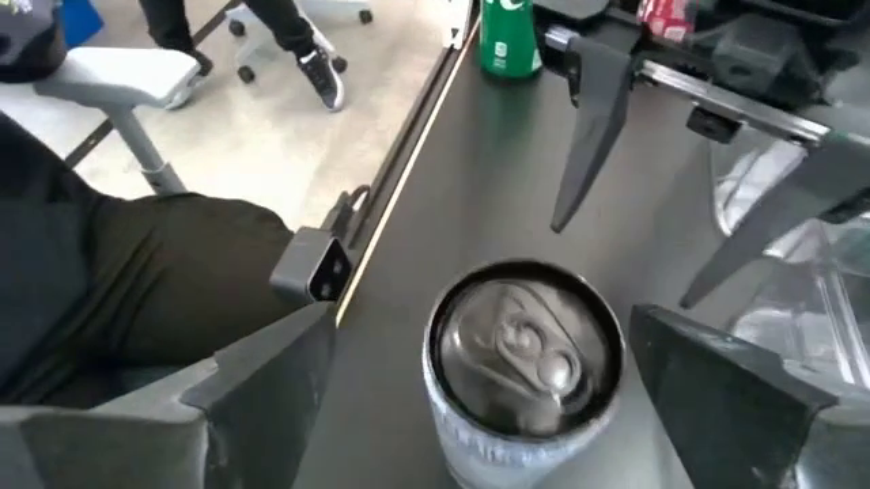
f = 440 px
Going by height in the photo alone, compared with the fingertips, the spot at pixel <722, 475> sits lower.
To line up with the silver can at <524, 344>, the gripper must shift right.
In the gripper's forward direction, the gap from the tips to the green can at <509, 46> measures 37 cm.
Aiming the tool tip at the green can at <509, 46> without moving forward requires 5 cm right and 9 cm up.
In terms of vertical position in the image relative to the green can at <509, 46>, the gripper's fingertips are further down.
